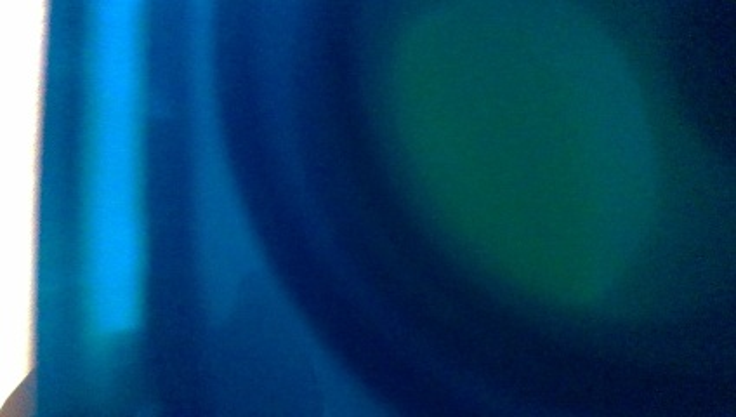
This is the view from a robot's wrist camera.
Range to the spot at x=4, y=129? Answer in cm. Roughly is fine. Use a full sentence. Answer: The camera is separated from the spot at x=4, y=129 by 26 cm.
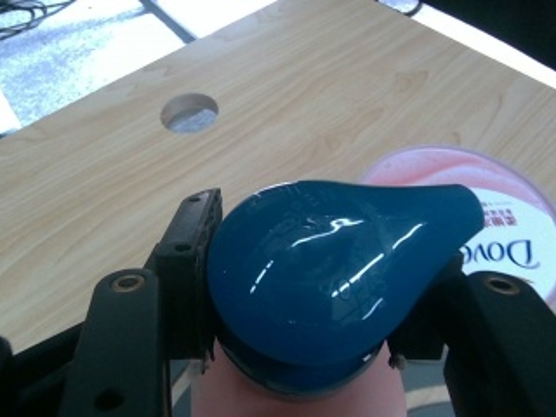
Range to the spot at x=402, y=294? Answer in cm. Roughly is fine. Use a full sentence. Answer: The camera is separated from the spot at x=402, y=294 by 8 cm.
